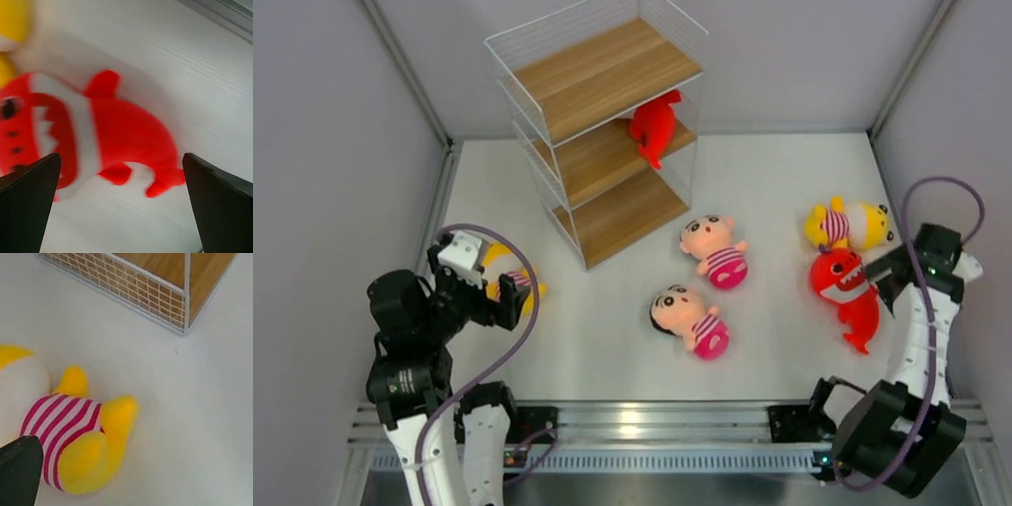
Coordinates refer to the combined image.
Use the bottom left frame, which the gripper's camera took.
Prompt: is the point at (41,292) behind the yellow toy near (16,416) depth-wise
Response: yes

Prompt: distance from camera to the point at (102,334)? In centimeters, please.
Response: 46.8 cm

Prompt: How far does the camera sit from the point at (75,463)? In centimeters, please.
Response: 34.3 cm

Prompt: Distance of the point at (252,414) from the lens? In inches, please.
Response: 16.5 in

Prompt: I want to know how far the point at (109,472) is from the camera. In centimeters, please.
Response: 37.5 cm

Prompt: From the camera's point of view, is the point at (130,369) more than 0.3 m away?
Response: yes

